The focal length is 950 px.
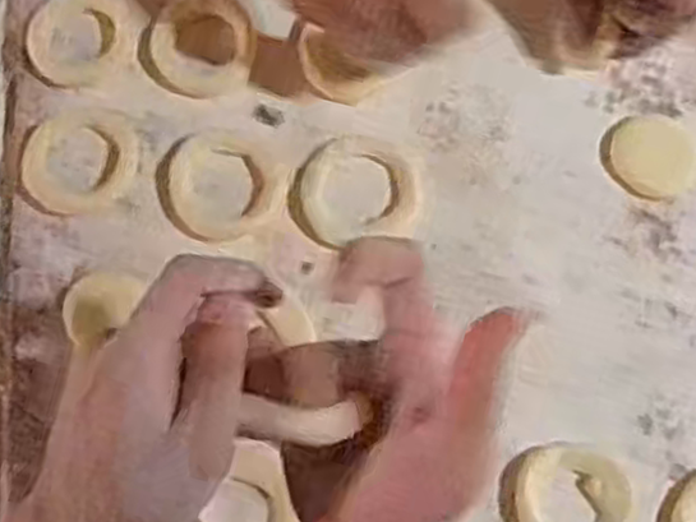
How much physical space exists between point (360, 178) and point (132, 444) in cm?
25.4

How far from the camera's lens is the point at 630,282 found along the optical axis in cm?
57.2

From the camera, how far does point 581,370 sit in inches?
22.04

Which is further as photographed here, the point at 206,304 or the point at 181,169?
the point at 181,169

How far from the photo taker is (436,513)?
0.339 metres

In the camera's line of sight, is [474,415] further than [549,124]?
No

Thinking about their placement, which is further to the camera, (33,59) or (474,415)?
(33,59)

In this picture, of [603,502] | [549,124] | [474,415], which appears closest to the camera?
[474,415]

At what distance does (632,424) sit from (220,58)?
31.8 centimetres

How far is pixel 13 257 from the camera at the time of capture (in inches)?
20.62

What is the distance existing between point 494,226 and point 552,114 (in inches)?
3.10

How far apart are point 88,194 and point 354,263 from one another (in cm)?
23.8

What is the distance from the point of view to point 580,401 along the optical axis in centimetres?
55.3

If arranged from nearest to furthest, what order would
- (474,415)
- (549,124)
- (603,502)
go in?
(474,415) → (603,502) → (549,124)

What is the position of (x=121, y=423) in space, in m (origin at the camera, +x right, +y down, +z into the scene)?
(-0.085, 0.061, 0.350)

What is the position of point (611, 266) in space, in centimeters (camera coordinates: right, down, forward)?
(15.2, 0.3, 57.3)

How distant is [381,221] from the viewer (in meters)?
0.550

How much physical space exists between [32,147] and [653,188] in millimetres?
364

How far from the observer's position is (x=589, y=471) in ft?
1.756

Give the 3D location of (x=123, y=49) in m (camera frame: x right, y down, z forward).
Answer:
(-0.134, -0.126, 0.556)

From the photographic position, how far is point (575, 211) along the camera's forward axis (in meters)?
0.577

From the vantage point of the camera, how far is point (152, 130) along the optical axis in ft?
1.789

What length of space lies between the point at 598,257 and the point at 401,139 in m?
0.134
